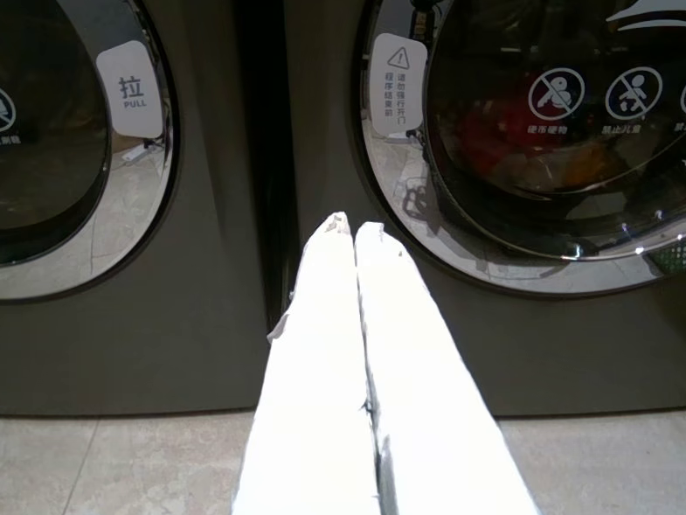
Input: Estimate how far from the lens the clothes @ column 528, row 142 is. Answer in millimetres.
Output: Depth: 649 millimetres.
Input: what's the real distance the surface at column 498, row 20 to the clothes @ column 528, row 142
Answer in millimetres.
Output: Estimated: 142 millimetres.
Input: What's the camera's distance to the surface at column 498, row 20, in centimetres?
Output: The depth is 56.2 centimetres.
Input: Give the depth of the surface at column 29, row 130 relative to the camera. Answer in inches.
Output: Estimated at 24.3 inches.
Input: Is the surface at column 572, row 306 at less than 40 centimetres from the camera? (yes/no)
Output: No
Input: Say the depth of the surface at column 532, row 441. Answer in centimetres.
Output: I'd say 93.7 centimetres.
